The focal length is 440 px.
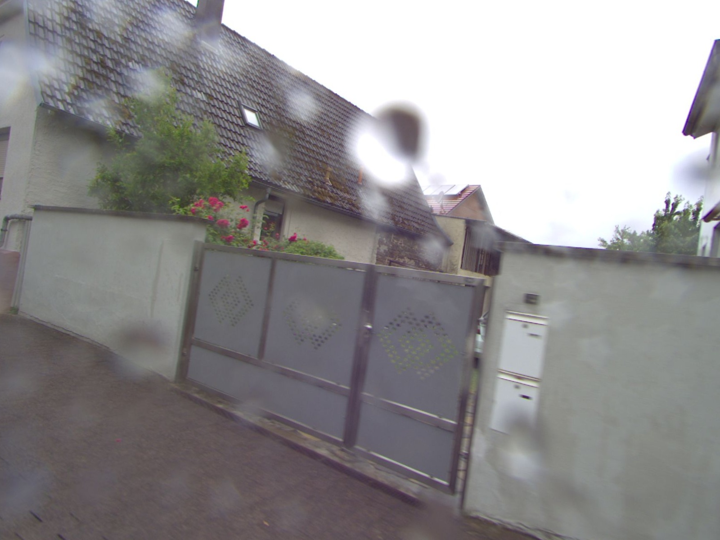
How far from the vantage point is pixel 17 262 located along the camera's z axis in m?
8.18

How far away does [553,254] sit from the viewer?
22.6m

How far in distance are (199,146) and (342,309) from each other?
4.68 meters

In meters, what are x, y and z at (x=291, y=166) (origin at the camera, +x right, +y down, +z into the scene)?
(-1.91, -2.81, 12.81)

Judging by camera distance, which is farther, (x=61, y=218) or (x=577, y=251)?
(x=61, y=218)

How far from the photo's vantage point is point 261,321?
179 inches

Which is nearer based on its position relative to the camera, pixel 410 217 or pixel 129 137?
pixel 129 137

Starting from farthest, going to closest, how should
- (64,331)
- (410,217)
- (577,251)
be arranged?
(410,217)
(64,331)
(577,251)

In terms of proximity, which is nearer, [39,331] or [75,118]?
[39,331]

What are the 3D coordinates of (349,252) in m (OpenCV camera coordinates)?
(-0.31, -0.54, 14.23)

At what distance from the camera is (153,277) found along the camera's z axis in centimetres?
561

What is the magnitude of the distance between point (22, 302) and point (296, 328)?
6.30 m

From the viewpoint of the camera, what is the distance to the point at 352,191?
14.7 meters

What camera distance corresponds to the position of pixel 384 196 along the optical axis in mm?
16387

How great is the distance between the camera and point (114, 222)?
632 centimetres

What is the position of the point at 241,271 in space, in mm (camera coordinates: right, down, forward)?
(-1246, 18, 4803)

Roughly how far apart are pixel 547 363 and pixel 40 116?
9297 mm

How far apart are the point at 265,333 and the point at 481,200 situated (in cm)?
3413

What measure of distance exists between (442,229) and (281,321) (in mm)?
14556

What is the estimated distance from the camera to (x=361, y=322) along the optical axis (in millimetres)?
3702

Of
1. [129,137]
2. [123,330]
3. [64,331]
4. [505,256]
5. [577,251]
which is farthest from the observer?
[505,256]

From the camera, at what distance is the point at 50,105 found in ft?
26.2

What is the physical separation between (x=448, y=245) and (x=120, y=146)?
483 inches
